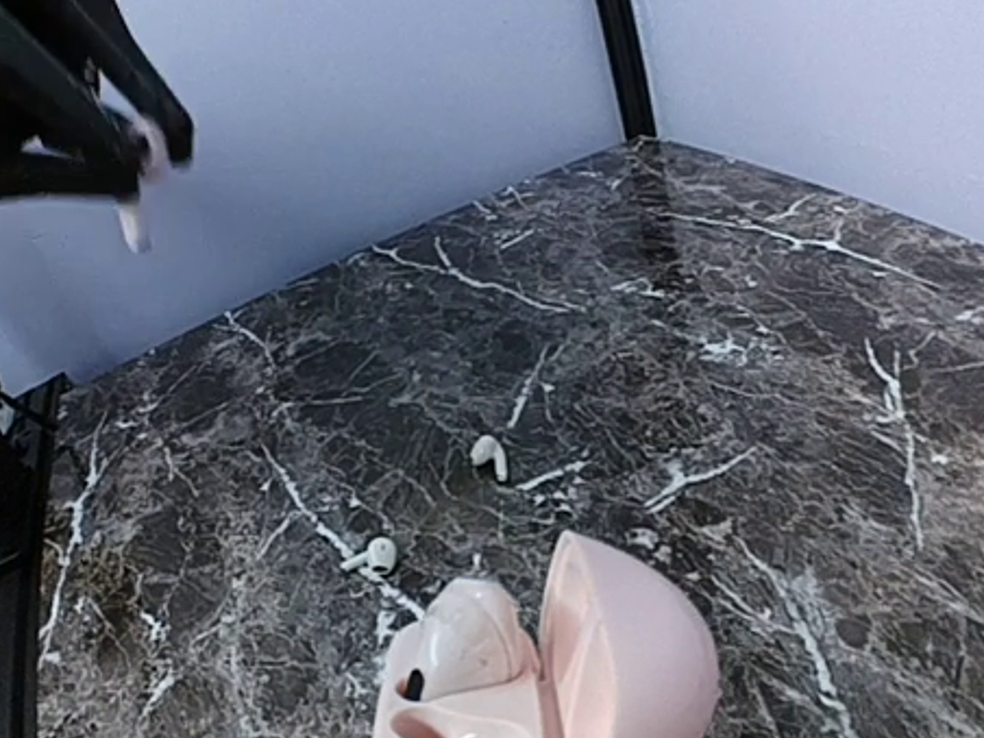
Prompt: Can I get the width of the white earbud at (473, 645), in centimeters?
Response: The real width of the white earbud at (473, 645) is roughly 1.3 centimeters.

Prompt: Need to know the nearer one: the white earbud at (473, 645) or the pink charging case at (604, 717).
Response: When the white earbud at (473, 645) and the pink charging case at (604, 717) are compared by distance to the camera, the closer is the pink charging case.

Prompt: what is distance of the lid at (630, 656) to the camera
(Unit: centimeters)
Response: In camera coordinates, the lid at (630, 656) has a depth of 7.2 centimeters.

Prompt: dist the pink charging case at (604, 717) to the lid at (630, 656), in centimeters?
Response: The real-world distance between the pink charging case at (604, 717) and the lid at (630, 656) is approximately 0.7 centimeters.

